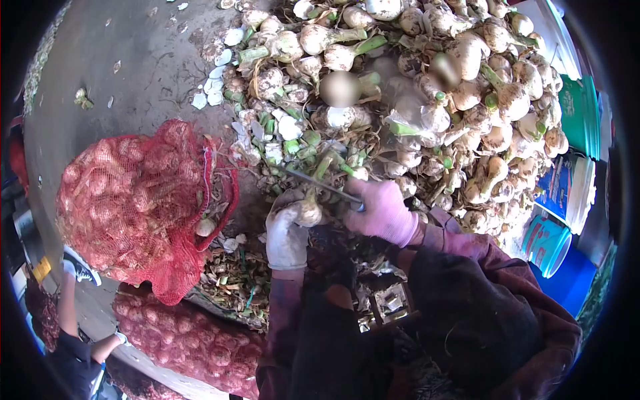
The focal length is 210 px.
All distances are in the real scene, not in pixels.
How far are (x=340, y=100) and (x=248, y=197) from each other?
28.2cm

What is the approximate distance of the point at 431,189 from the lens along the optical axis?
1.236ft

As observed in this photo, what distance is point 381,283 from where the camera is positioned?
519 mm

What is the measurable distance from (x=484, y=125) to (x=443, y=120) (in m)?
0.06

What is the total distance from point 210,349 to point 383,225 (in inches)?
23.28

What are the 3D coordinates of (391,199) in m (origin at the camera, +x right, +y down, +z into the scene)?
(0.104, 0.007, 0.252)

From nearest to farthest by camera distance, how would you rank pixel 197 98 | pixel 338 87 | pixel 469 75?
1. pixel 469 75
2. pixel 338 87
3. pixel 197 98

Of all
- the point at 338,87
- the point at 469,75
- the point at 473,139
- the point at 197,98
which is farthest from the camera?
the point at 197,98

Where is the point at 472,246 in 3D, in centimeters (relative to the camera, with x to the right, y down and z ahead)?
(23.9, 7.8, 22.7)

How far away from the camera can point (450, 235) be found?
0.25 meters

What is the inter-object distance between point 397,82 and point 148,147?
483mm

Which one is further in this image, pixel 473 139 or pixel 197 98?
pixel 197 98

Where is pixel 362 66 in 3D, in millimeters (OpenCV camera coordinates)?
(87, -221, 295)

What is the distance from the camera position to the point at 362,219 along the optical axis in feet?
0.89

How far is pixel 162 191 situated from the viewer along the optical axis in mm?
310

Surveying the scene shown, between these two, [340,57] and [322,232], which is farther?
[322,232]

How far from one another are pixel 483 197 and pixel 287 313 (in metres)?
0.40

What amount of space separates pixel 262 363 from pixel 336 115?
0.41 metres

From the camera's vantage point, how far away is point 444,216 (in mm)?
296

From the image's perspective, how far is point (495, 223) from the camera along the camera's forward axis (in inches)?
17.37

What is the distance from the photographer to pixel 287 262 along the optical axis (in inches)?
11.24

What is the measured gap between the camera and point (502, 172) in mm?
245
